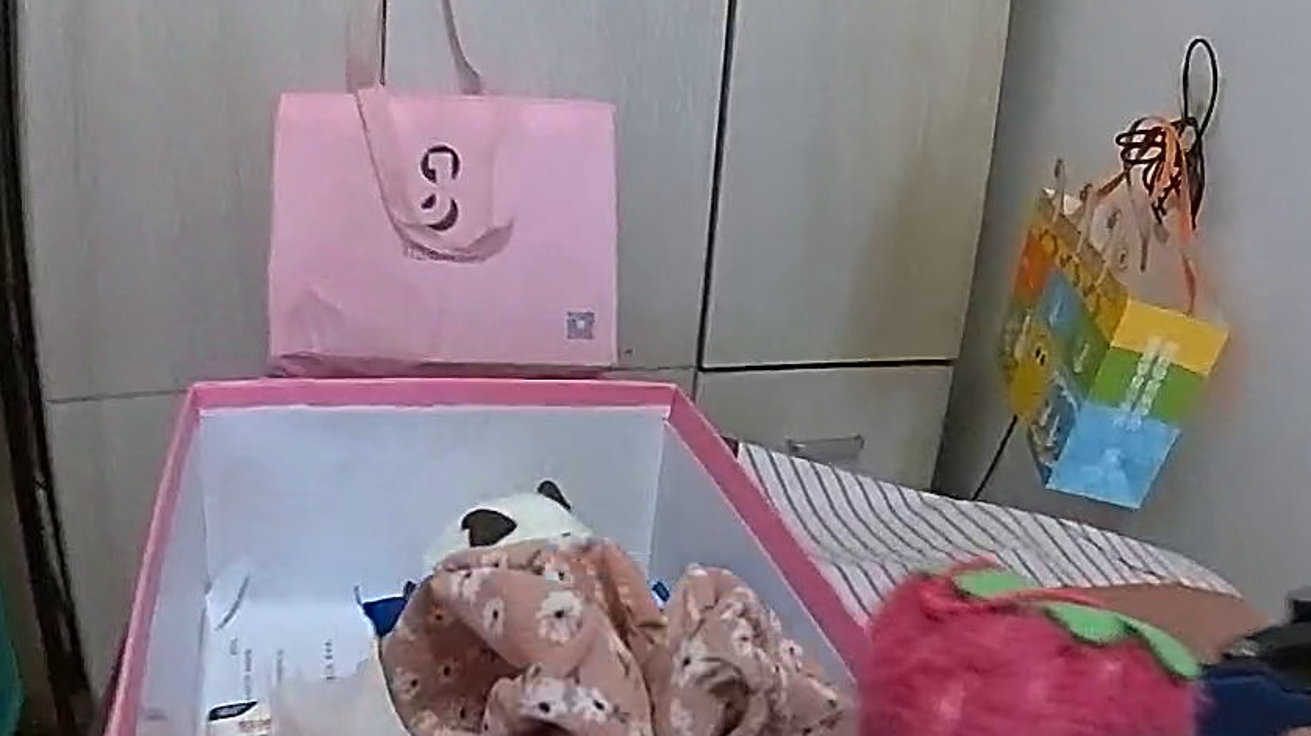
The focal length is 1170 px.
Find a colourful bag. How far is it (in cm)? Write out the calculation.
Position in the image: (435, 228)
Endpoints: (274, 152), (613, 152)
Span in pixels = 613 - 274 = 339 px
Actual span ≈ 31.0 cm
Depth = focal length * actual span / span in pixels = 1170 * 31.0 / 339 = 107.0 cm
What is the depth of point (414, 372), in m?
1.026
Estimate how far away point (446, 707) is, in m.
0.167
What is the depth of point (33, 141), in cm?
96.8
